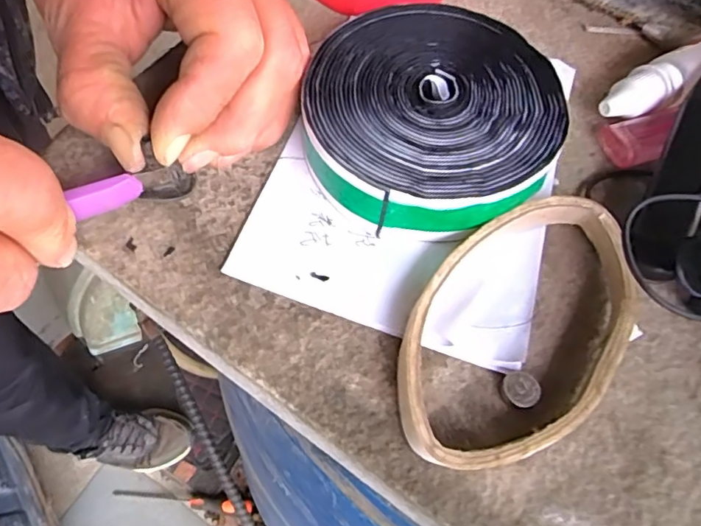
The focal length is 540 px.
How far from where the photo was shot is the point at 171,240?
0.641 ft

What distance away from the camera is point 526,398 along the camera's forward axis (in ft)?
0.57

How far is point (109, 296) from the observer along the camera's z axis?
35.04 inches

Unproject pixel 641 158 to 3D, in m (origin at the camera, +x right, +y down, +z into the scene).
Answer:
(0.112, -0.041, 0.222)

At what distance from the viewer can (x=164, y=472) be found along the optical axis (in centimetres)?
102.9

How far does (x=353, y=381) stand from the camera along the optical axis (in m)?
0.18

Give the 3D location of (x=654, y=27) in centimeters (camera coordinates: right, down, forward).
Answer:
(14.0, -10.9, 26.6)

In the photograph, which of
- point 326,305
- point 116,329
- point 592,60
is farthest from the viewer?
point 116,329

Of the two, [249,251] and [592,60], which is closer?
[249,251]

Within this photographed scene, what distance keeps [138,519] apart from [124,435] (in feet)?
0.53

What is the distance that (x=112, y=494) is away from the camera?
3.266ft

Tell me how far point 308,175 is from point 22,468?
100.4 cm

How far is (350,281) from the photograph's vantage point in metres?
0.19

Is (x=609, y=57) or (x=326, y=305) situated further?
(x=609, y=57)

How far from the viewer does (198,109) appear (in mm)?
175

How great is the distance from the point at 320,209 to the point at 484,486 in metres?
0.11

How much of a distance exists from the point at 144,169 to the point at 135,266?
3.5cm

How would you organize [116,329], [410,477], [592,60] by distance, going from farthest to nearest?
1. [116,329]
2. [592,60]
3. [410,477]

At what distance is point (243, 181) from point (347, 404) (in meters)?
0.10

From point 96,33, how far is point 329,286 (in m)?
0.12

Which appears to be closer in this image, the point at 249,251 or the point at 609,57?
the point at 249,251

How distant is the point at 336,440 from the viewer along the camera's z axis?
0.550ft

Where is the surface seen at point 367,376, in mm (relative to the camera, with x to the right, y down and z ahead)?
(5, 37, 177)
